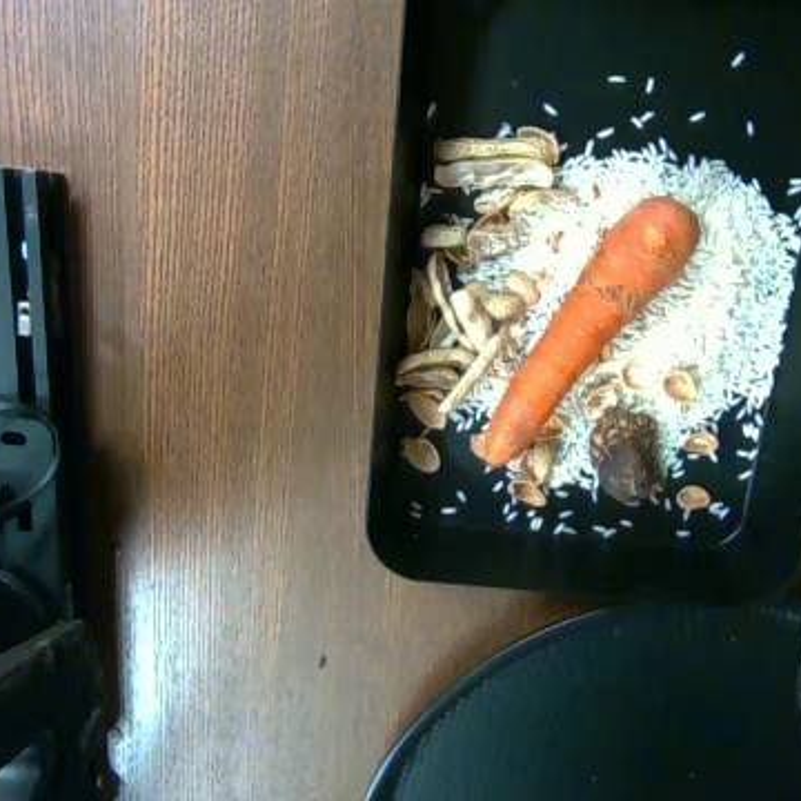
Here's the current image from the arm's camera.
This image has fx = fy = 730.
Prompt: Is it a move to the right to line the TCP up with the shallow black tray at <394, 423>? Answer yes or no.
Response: No.

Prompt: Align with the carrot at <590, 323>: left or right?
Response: right

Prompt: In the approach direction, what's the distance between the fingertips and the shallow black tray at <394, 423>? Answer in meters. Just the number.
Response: 0.22

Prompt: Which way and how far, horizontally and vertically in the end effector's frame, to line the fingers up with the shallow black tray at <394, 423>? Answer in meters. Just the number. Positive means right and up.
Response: -0.03, -0.08

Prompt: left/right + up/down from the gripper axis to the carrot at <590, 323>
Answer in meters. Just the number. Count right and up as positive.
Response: 0.05, -0.03

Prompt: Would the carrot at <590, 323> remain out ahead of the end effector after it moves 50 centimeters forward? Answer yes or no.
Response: No.

